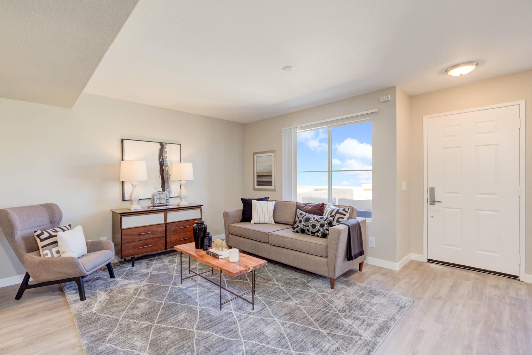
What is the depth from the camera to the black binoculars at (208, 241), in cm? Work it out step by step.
Opposite edges: (207, 231), (207, 250)
Physical size across the view ≈ 21.2 cm
Size in the image = 250 - 231 = 19 px
Focal length ≈ 250 px
Distance from the camera = focal length * physical size / size in the image = 250 * 21.2 / 19 = 278.9 cm
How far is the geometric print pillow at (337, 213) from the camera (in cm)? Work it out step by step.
Opposite edges: (323, 214), (349, 214)
Physical size across the view ≈ 35.0 cm
Size in the image = 349 - 323 = 26 px
Distance from the camera = focal length * physical size / size in the image = 250 * 35.0 / 26 = 336.5 cm
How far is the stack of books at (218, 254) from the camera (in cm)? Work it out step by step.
Opposite edges: (205, 252), (229, 254)
Physical size across the view ≈ 24.4 cm
Size in the image = sqrt((229 - 205)^2 + (254 - 252)^2) = 24 px
Distance from the camera = focal length * physical size / size in the image = 250 * 24.4 / 24 = 254.2 cm
